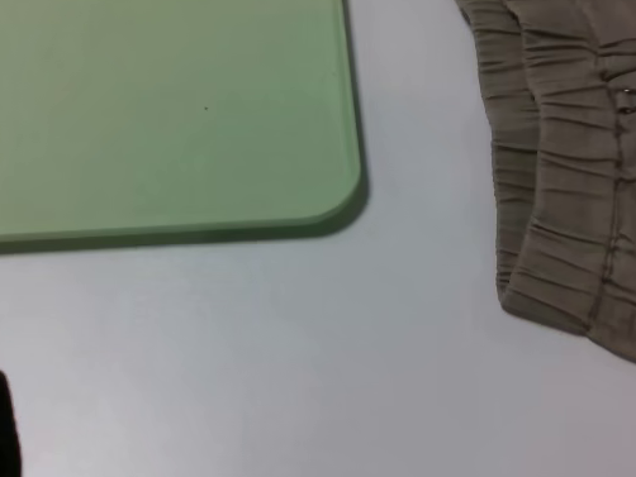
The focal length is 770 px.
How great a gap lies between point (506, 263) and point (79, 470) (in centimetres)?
22.1

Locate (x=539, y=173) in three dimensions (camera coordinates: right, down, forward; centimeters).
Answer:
(11.2, -3.3, 39.5)

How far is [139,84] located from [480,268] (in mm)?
222

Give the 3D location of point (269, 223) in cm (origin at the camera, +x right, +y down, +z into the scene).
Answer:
(-2.5, -0.8, 39.4)

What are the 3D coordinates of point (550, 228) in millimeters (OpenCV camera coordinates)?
(114, -5, 384)

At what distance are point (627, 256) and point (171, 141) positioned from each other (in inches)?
9.58

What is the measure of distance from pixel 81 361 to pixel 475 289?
0.194m

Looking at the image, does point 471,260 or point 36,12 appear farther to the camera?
point 36,12

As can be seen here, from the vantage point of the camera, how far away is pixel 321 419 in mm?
352

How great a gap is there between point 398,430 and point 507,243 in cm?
11.0

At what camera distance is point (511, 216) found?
0.395 m

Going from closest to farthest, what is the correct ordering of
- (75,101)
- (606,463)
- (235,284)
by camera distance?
(606,463) < (235,284) < (75,101)

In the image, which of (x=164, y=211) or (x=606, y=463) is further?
(x=164, y=211)

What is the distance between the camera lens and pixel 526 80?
427 millimetres

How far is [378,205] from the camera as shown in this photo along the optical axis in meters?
0.410

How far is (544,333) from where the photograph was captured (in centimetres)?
37.4

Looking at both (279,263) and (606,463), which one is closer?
(606,463)

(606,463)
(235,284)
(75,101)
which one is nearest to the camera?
(606,463)

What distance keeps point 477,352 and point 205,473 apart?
0.447 feet

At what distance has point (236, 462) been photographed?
1.122 ft

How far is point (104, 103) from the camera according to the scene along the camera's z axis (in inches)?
17.36

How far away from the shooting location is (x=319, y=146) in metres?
0.425

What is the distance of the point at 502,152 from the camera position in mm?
408
